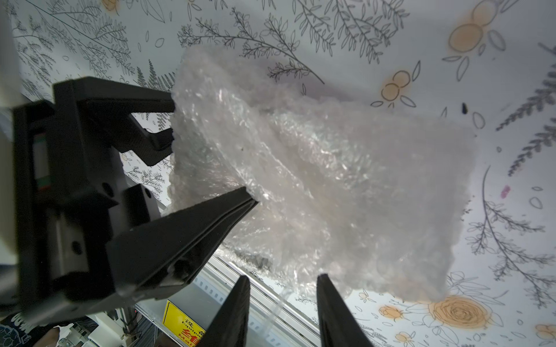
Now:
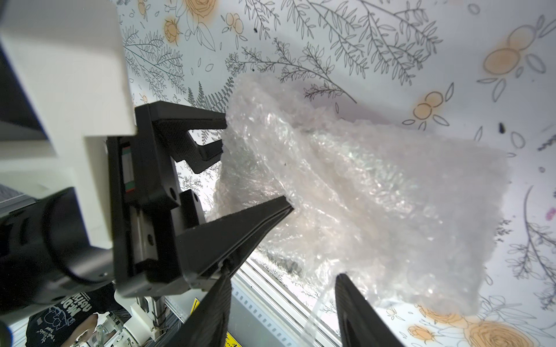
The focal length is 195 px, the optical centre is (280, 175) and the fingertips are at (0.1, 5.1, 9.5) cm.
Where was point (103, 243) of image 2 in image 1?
[5, 258]
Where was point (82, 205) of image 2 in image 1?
out of view
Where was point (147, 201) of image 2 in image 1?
[68, 201]
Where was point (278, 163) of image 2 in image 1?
[234, 148]
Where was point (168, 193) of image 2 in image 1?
[99, 189]
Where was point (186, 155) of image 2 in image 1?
[133, 144]
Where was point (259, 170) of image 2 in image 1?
[216, 157]
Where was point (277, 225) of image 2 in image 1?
[242, 219]
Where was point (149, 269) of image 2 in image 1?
[73, 285]
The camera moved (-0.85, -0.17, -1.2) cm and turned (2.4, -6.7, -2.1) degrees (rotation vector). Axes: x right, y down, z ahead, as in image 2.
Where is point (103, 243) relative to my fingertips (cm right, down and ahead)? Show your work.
In image 1: (5, 258)
Lens distortion: small
With the camera's turn undone = (5, 258) rotated by (-2.4, 6.7, 2.1) degrees = (58, 247)
Disparity in x = 58 - 103 = -45 px
Pixels from centre = 58 - 280 = -222 px
Depth = (focal length * move right - pixels from centre * move ahead) / disparity = (195 * (-0.85) - (-222) * (-1.2)) / (-45) = (-165.75 - 266.4) / (-45) = -432.15 / (-45) = 9.6 cm
Right of the camera ≈ -8.8 cm
Down from the camera ≈ 3.1 cm
From the fingertips = (right, down, depth) - fingertips = (-8.8, 3.1, 9.6) - (0.1, 5.1, 9.5) = (-8.9, -2.0, 0.1) cm
Would the fingertips close on that exact spot? no
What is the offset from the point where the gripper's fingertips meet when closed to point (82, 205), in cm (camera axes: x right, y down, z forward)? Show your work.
In image 1: out of view, so can't triangulate
Depth by eye ≈ 8.3 cm
Right of the camera = (x - centre x) * depth / focal length = (82 - 280) * 8.3 / 195 = -8.4 cm
Down from the camera = (y - centre y) * depth / focal length = (205 - 175) * 8.3 / 195 = 1.3 cm
From the fingertips = (right, down, depth) - fingertips = (-8.4, 1.3, 8.3) - (0.1, 5.1, 9.5) = (-8.5, -3.8, -1.2) cm
Would the fingertips close on that exact spot? no
